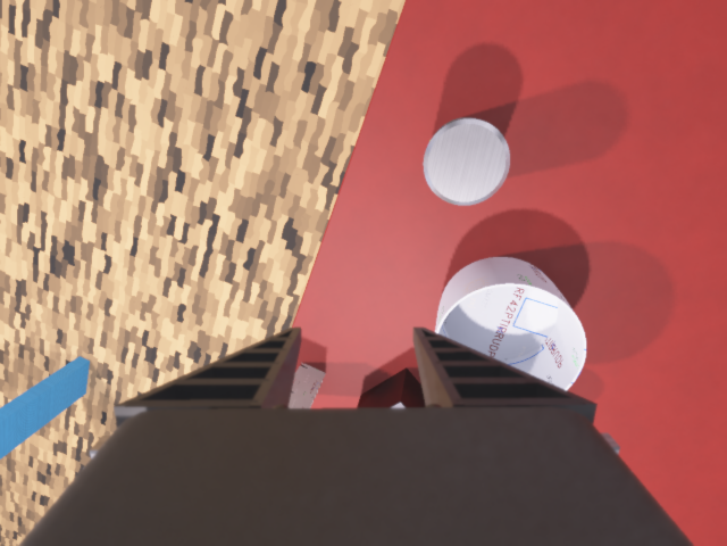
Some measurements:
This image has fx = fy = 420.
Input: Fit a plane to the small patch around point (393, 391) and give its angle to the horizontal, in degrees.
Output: 90 degrees
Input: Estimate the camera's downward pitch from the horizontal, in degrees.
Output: 67 degrees
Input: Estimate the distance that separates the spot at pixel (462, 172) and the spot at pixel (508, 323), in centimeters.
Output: 24 cm
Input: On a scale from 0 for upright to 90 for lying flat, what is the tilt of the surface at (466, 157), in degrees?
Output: 90 degrees
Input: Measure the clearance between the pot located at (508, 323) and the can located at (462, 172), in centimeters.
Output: 9 cm
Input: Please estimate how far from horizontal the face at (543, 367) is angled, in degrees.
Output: 88 degrees
